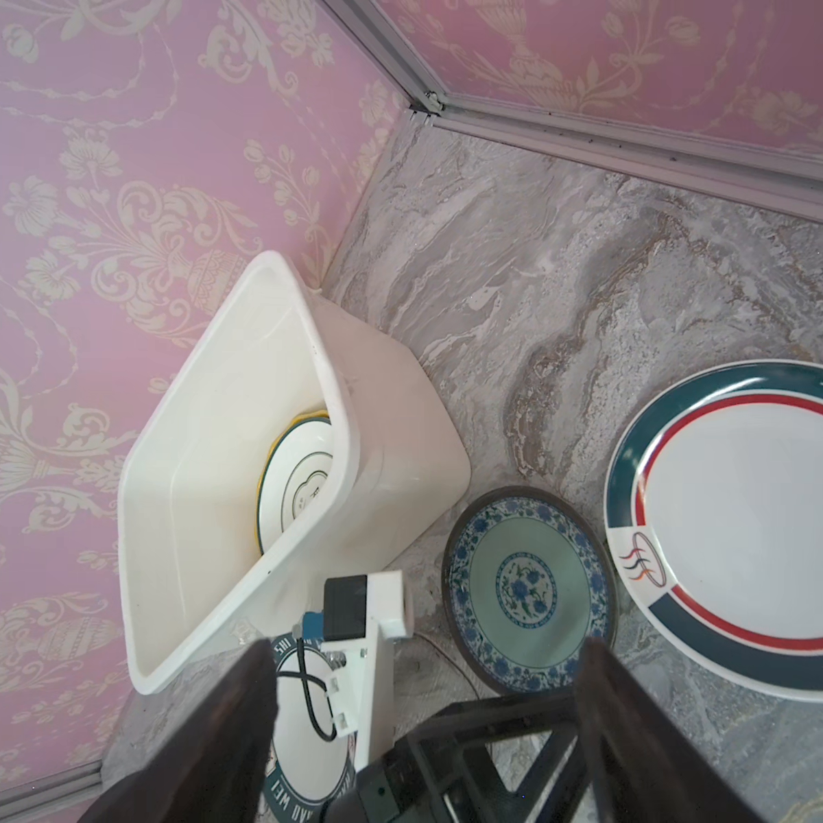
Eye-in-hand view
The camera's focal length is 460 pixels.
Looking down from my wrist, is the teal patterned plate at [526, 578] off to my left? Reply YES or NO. NO
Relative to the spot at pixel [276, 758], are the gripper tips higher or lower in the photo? The gripper tips are higher in the photo.
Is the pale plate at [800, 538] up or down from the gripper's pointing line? For pointing at the pale plate at [800, 538], the required vertical shift in the end effector's frame is down.
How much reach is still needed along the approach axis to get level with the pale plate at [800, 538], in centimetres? 15.1cm in the pointing direction.
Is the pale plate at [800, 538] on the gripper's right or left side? Confirmed: right.
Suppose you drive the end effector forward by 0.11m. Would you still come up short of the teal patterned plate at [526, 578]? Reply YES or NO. YES
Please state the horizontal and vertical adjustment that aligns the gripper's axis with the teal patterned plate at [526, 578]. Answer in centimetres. The gripper should go 8.5cm to the right and 19.9cm down.
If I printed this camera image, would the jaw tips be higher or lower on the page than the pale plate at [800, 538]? The jaw tips are lower in the camera image.
